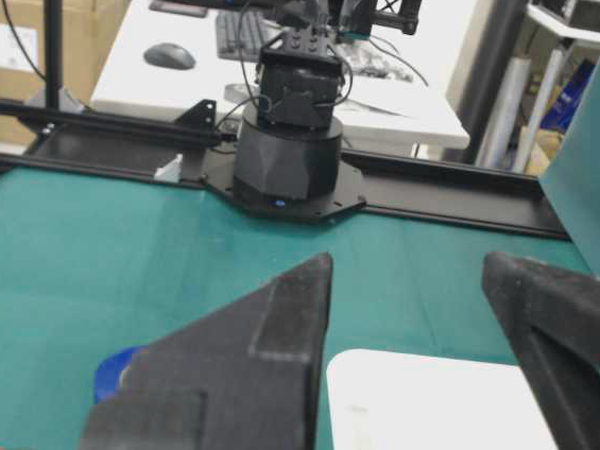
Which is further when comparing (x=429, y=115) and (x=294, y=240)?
(x=429, y=115)

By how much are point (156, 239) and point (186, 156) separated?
22.9 cm

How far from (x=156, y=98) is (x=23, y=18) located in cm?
146.9

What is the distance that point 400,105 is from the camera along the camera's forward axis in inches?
54.28

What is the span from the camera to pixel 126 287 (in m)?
0.652

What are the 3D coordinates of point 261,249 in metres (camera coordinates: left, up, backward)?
(0.042, -0.028, -0.759)

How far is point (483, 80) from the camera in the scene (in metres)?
2.446

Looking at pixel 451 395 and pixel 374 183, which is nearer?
pixel 451 395

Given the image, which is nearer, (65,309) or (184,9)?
(65,309)

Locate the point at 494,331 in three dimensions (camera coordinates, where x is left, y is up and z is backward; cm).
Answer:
(-19.5, -10.7, -69.1)

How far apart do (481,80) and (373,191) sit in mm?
1669

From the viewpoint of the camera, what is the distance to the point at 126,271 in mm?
676

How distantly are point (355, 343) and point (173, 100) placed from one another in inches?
25.70

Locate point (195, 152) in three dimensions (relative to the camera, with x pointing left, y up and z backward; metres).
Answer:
(0.144, 0.101, -0.957)

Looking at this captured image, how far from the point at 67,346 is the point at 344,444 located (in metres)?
0.249

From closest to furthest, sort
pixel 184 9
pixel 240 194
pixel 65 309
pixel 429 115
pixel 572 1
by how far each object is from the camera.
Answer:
pixel 65 309, pixel 240 194, pixel 429 115, pixel 184 9, pixel 572 1

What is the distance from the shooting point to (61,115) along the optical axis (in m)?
0.970

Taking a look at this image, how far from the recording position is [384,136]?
1.254m

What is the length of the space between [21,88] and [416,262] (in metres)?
2.058

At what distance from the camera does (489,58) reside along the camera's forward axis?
2.415 m

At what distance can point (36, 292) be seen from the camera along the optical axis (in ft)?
2.041

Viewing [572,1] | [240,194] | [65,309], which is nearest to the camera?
[65,309]

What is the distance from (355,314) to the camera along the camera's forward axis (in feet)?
2.219
